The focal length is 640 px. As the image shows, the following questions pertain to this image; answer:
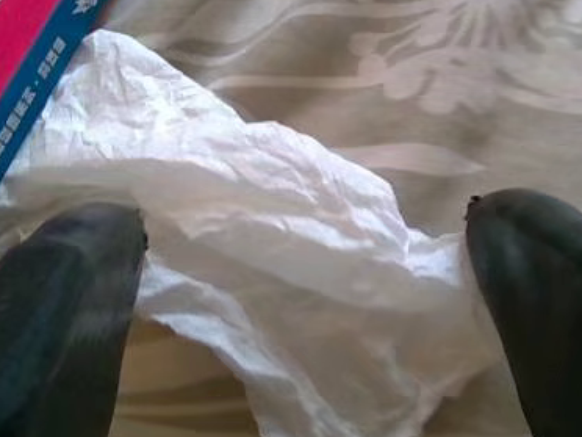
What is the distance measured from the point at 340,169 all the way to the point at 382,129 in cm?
1.9

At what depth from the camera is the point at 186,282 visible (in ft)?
0.365

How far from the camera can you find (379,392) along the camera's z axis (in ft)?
0.332

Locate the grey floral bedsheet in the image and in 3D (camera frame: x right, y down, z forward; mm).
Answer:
(546, 35), at (51, -36, 124)

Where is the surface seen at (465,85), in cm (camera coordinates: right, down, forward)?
(3.4, -2.6, 12.2)

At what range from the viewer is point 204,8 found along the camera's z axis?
0.136 metres

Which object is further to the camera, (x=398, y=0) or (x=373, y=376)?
(x=398, y=0)

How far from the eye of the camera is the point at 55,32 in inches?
5.10

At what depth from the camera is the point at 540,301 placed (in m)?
0.080

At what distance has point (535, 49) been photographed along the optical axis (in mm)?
123

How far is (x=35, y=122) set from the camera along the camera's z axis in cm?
12.7

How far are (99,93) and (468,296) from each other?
80 millimetres

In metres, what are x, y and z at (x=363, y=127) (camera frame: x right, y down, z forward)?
(0.014, -0.018, 0.123)

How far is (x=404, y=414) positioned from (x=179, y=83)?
72 millimetres

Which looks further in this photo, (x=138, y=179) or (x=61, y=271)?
(x=138, y=179)

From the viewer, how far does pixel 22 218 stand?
0.120 meters

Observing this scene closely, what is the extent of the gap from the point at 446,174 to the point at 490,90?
2.0 cm
